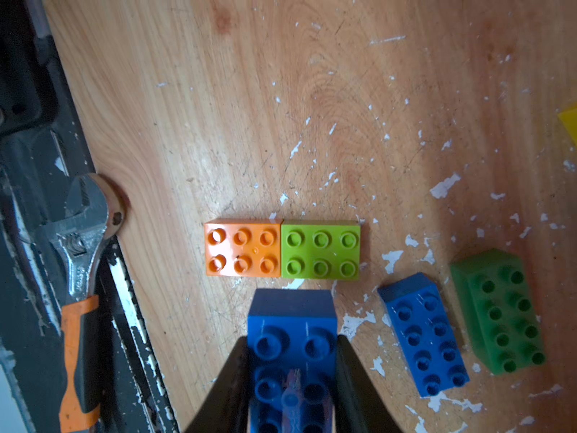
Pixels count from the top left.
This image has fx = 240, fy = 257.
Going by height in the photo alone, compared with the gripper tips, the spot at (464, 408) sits lower.
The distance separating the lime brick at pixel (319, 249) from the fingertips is 6.3cm.
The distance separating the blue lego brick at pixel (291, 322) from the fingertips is 1.9cm.
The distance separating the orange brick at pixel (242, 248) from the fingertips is 7.2cm.
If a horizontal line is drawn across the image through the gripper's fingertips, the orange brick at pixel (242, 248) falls above it.
